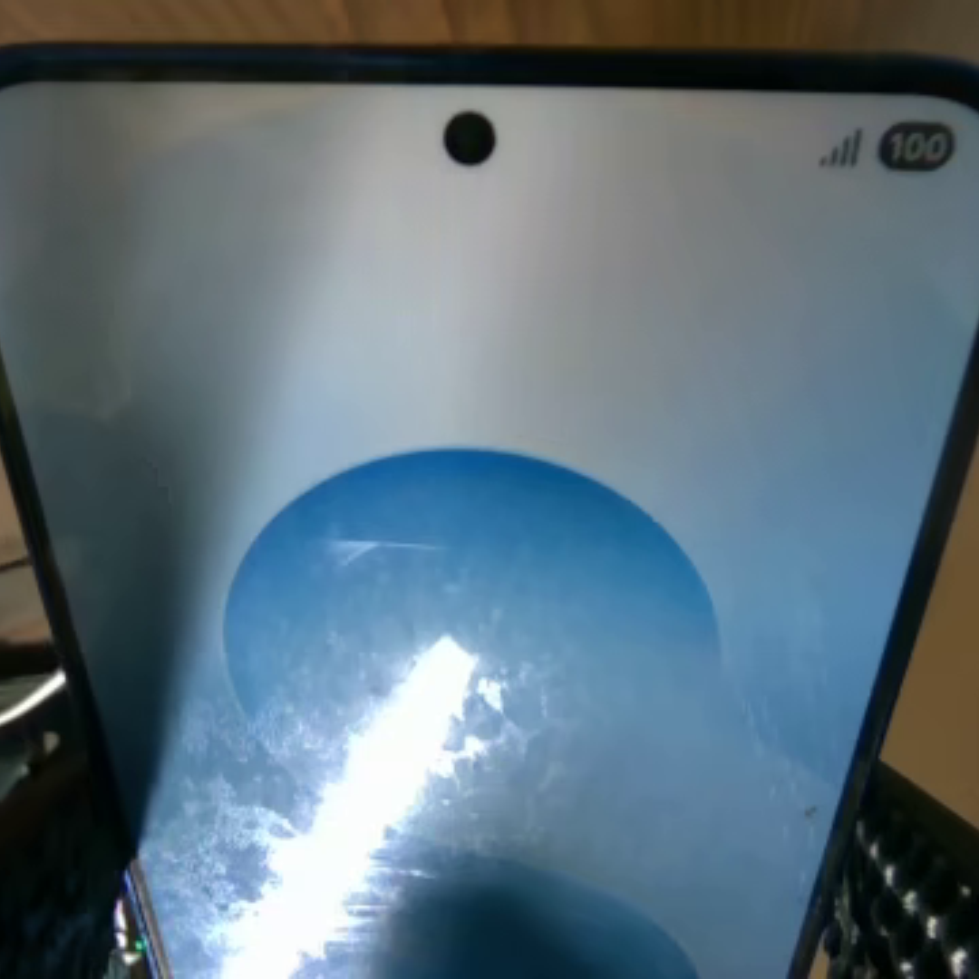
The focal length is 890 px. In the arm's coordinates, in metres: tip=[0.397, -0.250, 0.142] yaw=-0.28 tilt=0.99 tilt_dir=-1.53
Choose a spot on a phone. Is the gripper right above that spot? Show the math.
Phone: at (488, 341)
Where the gripper would land: (476, 803)
Offset right in the image ≈ 0.018 m
Offset up in the image ≈ 0.036 m
Image right, in the arm's axes = (cos(yaw), sin(yaw)) = (cos(-0.28), sin(-0.28)) = (0.961, -0.276)
Image up, in the arm's axes = (-sin(yaw), cos(yaw)) = (0.276, 0.961)
Move = offset right * image right + offset up * image up = 0.018 * (0.961, -0.276) + 0.036 * (0.276, 0.961) = (0.027, 0.030) m
Goal = tip + move = (0.397, -0.250) + (0.027, 0.030) = (0.424, -0.220) m
Distance to move = sqrt(0.027^2 + 0.030^2) = 0.040 m
Lined up (within 0.02 m)? 0.040 >= 0.02, so no
